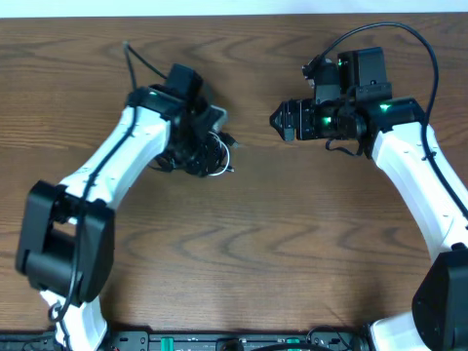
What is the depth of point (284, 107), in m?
0.73
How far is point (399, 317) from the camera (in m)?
0.59
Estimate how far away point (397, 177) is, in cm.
53.6
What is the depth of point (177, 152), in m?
0.73
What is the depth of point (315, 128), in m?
0.72
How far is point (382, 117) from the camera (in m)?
0.56
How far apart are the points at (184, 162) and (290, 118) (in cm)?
19.1
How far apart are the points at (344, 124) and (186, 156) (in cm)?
25.5
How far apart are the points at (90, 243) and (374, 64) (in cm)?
44.3
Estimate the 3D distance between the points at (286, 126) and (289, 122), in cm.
0.8
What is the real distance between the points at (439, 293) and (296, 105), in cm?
37.2
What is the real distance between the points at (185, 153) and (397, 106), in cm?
32.7
